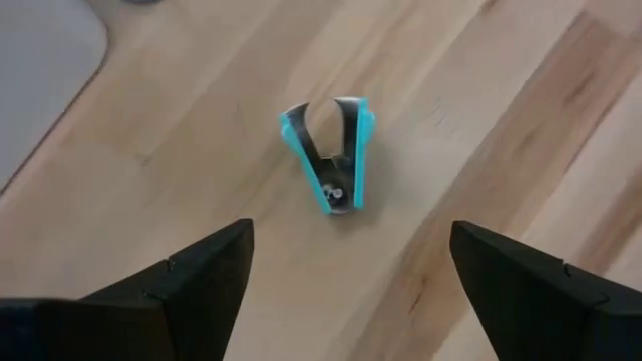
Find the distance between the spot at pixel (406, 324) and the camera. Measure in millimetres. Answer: 162 millimetres
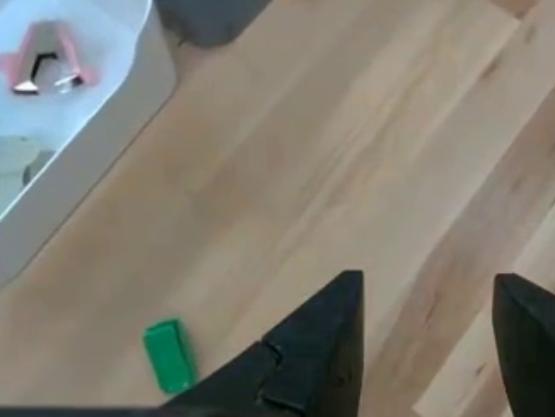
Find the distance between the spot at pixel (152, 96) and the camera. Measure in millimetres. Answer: 359 millimetres
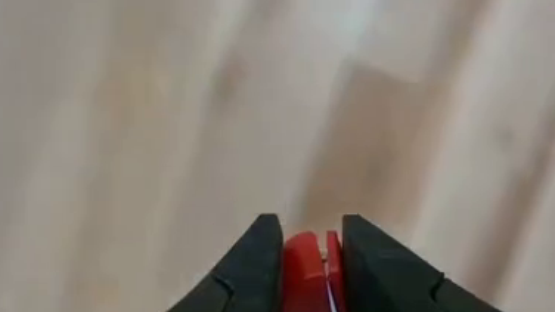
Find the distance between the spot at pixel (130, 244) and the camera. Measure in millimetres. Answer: 183 millimetres
